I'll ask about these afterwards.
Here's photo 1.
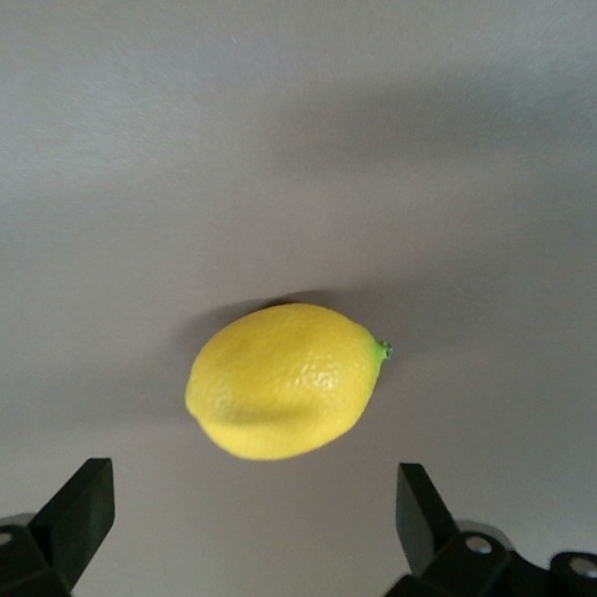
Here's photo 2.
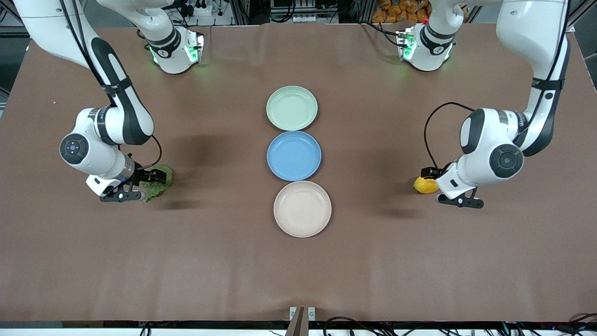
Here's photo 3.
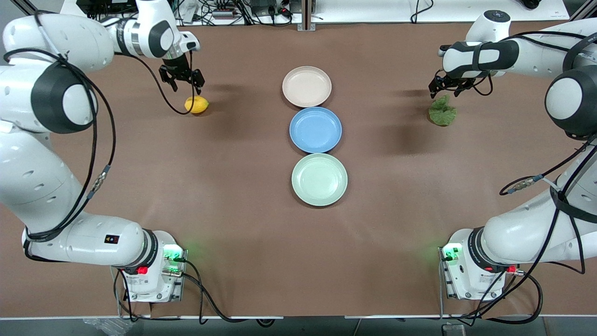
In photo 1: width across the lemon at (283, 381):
7 cm
